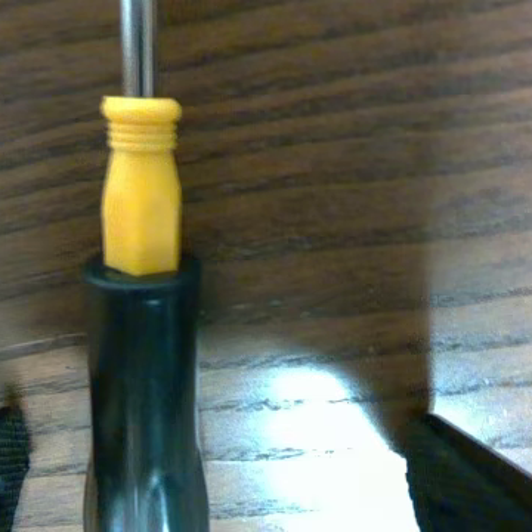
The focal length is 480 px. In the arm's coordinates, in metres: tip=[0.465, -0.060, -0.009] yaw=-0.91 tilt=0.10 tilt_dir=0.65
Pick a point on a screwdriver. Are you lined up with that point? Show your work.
Screwdriver: at (147, 492)
Where the gripper would land: (215, 435)
Offset right in the image ≈ -0.011 m
Offset up in the image ≈ 0.004 m
Image right, in the arm's axes = (cos(yaw), sin(yaw)) = (cos(-0.91), sin(-0.91)) = (0.614, -0.790)
Image up, in the arm's axes = (-sin(yaw), cos(yaw)) = (0.790, 0.614)
Move = offset right · image right + offset up · image up = -0.011 · (0.614, -0.790) + 0.004 · (0.790, 0.614) = (-0.004, 0.011) m
New position = tip + move = (0.465, -0.060) + (-0.004, 0.011) = (0.461, -0.049) m
Distance to move = √((-0.004)² + 0.011²) = 0.012 m
Lined up (within 0.02 m)? 0.012 < 0.02, so yes
